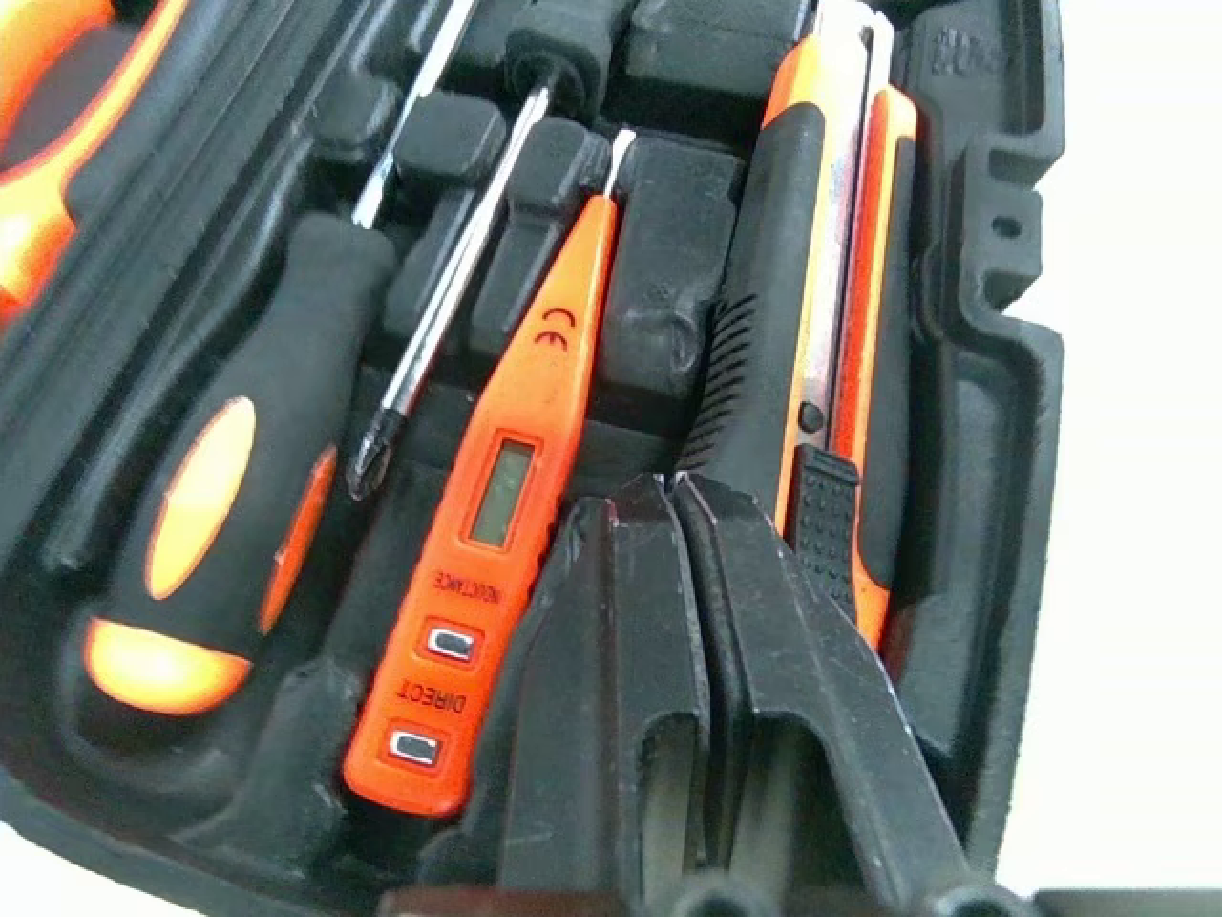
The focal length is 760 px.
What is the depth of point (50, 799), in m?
0.090
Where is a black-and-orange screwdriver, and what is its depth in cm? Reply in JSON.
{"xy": [226, 516], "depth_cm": 10.6}
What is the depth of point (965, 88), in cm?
14.4
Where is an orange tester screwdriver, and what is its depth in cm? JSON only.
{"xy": [417, 730], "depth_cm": 9.9}
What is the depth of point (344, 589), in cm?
11.2
